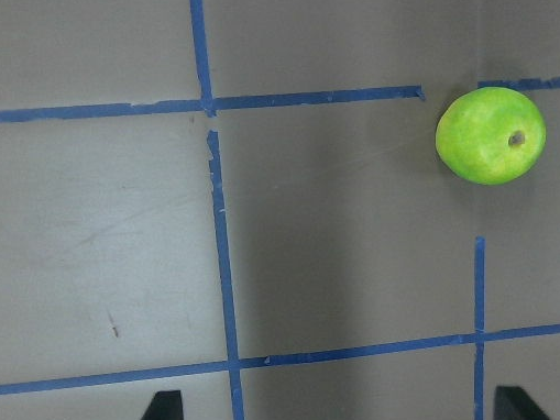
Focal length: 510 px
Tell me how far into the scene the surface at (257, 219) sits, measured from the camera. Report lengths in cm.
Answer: Close to 45.2 centimeters.
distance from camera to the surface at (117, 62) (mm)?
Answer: 419 millimeters.
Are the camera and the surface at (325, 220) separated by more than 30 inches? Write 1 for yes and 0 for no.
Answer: 0
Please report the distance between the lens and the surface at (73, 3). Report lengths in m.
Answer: It's about 0.408 meters away.
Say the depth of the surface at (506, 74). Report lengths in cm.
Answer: Looks like 44.7 centimeters.
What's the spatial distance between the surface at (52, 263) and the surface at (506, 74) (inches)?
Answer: Somewhere around 16.9 inches.
